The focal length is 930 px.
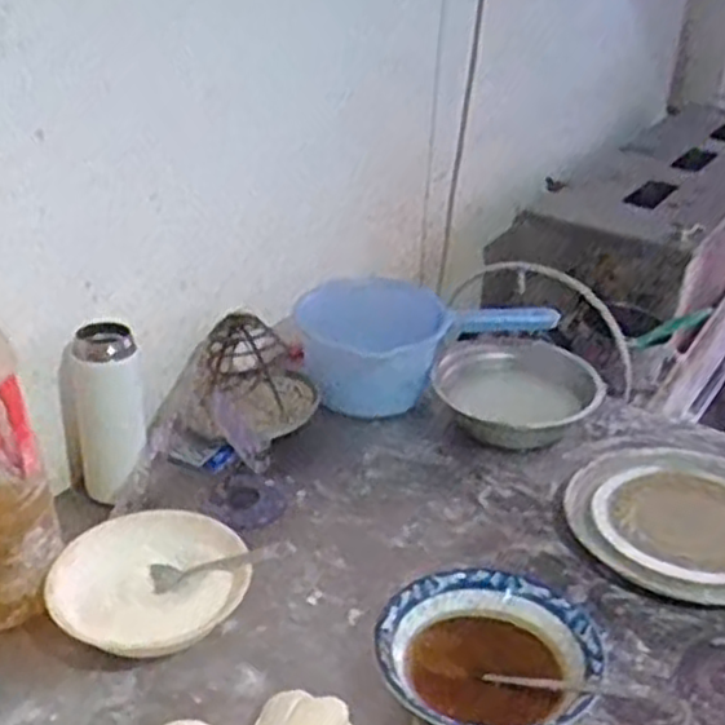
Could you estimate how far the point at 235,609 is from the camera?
783 mm

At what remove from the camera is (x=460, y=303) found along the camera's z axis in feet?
5.204

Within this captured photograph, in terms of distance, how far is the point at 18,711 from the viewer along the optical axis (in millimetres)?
730

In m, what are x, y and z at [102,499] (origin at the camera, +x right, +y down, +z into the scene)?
(-0.266, 0.141, 0.945)

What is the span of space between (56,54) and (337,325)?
0.418 metres

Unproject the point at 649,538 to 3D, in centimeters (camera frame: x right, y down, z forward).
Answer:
(29.8, 18.3, 96.4)

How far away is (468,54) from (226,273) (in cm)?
44.3

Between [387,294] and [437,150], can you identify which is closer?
[387,294]

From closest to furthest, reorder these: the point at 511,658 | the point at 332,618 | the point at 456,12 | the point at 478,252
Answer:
1. the point at 511,658
2. the point at 332,618
3. the point at 456,12
4. the point at 478,252

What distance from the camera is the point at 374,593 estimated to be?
85.9 cm

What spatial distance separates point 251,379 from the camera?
42.09 inches

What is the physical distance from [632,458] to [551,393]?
0.147 metres

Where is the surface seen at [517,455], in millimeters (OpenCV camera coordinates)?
(178, 107, 1068)

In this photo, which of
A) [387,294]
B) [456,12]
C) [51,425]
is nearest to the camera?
[51,425]

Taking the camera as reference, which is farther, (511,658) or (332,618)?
(332,618)

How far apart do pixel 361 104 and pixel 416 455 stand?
1.885 feet

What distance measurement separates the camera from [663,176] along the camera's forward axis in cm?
191.9

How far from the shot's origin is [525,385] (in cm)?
119.5

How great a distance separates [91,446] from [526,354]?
554 millimetres

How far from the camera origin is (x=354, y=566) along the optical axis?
2.916 feet

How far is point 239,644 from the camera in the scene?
79.9 cm

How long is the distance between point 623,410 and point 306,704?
622 mm

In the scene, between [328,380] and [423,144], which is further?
[423,144]
